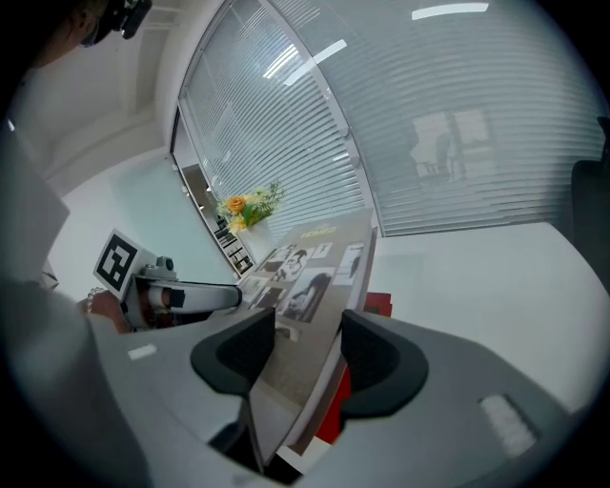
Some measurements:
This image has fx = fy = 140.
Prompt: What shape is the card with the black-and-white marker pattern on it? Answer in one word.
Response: Square

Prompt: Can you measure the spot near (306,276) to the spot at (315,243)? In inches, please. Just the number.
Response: 1.5

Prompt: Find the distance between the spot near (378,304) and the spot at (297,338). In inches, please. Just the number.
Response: 8.0

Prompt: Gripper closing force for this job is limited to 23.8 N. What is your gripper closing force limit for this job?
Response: My gripper closing force limit is 23.8 N.

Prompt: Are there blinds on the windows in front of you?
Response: Yes, the windows are covered with horizontal blinds.

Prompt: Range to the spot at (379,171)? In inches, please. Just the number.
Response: 15.6

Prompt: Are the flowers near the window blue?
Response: No, the flowers near the window are orange and yellow, not blue.

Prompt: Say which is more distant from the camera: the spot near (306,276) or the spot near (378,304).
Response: spot near (378,304)

